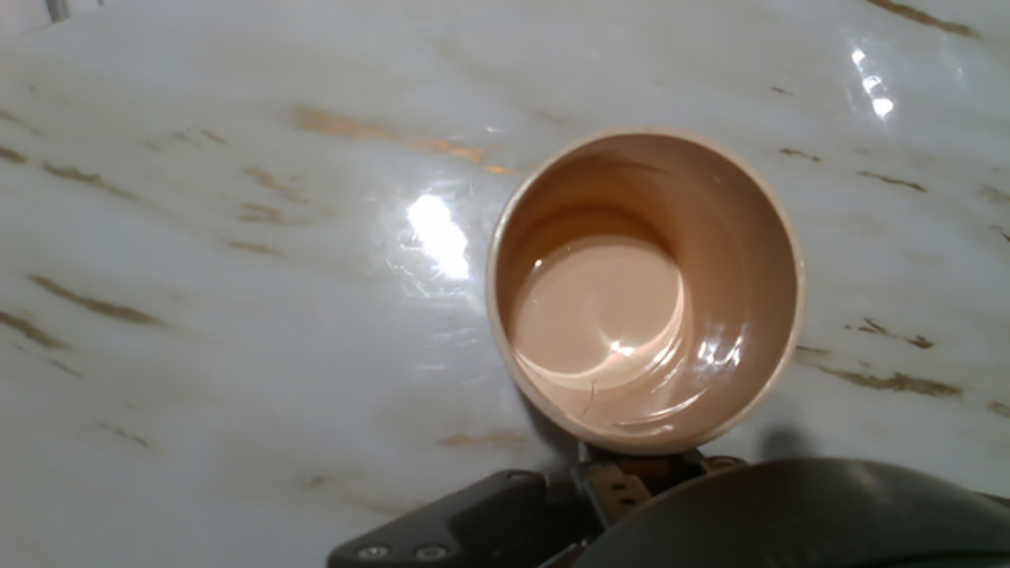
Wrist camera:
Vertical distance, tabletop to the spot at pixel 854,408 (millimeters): 0
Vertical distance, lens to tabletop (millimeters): 376
